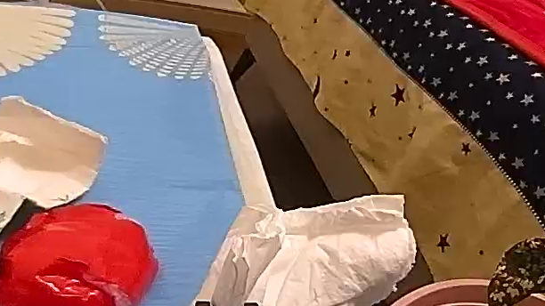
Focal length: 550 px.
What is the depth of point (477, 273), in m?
0.450
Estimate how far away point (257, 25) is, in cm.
117.2
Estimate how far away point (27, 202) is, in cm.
26.1
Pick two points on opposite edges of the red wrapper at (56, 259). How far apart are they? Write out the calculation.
True span: about 7.2 cm
Edges: (1, 242), (149, 290)
Span in pixels = sqrt((149 - 1)^2 + (290 - 242)^2) = 156 px
